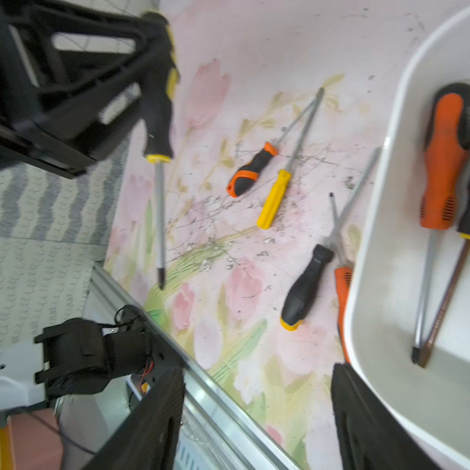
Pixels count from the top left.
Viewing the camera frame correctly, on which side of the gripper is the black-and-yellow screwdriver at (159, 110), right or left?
left
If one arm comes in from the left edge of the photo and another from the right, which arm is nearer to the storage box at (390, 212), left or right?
right
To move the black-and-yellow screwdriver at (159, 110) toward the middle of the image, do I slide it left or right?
right
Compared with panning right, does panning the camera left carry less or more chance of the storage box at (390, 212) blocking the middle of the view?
less
